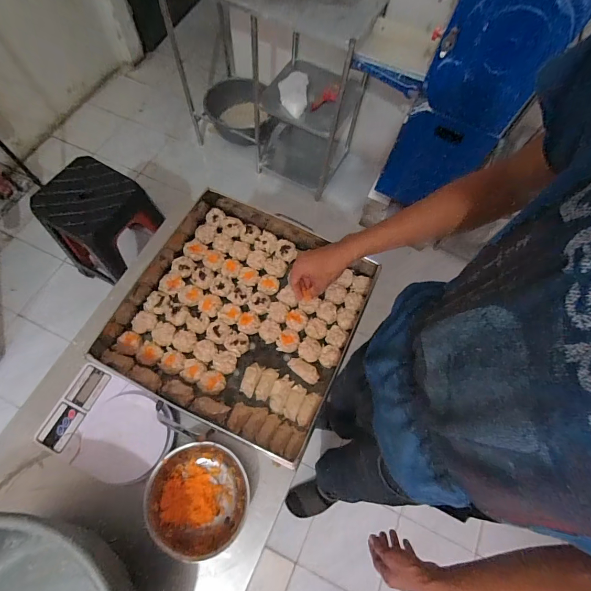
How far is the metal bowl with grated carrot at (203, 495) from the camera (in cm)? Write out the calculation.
Opposite edges: (196, 442), (196, 562)
True size ≈ 19.7 cm
Size in pixels = 562 − 442 = 120 px
Focal length ≈ 330 px
Distance from the camera = focal length × true size ÷ size in pixels = 330 × 19.7 ÷ 120 = 54.2 cm
